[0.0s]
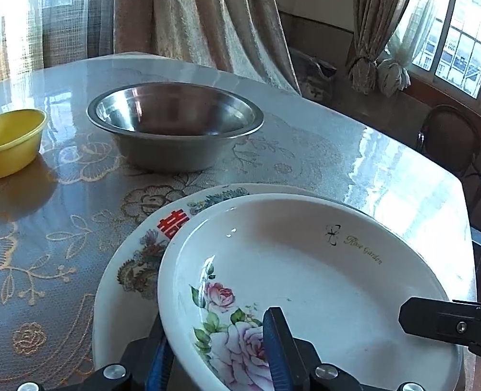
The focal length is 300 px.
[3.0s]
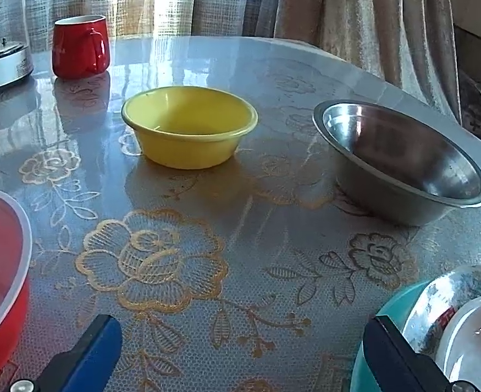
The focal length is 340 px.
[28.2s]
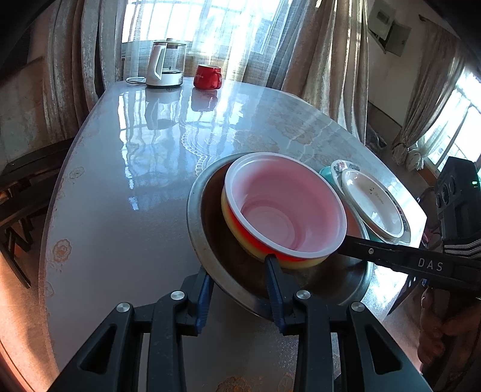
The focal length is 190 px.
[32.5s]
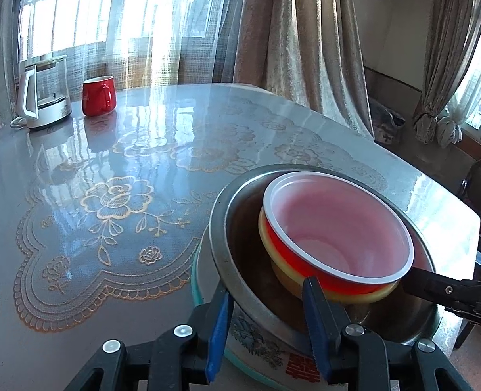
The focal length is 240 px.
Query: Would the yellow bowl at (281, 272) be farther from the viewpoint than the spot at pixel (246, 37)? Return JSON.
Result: {"answer": false}
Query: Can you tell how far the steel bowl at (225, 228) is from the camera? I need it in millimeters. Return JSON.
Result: {"answer_mm": 136}
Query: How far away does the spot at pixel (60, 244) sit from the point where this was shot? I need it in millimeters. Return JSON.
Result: {"answer_mm": 195}
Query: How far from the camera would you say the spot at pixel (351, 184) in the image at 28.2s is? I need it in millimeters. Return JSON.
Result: {"answer_mm": 289}
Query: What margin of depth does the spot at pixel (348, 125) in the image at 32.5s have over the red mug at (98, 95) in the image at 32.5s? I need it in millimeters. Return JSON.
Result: {"answer_mm": 930}
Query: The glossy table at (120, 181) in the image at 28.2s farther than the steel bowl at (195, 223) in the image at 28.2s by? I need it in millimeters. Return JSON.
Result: {"answer_mm": 74}
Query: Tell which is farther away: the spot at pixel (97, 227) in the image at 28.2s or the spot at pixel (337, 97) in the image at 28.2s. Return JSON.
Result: {"answer": "spot at pixel (337, 97) in the image at 28.2s"}
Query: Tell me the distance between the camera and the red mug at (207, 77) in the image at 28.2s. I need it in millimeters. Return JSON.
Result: {"answer_mm": 483}
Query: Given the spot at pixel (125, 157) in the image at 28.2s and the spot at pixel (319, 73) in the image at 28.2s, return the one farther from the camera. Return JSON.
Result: {"answer": "spot at pixel (319, 73) in the image at 28.2s"}
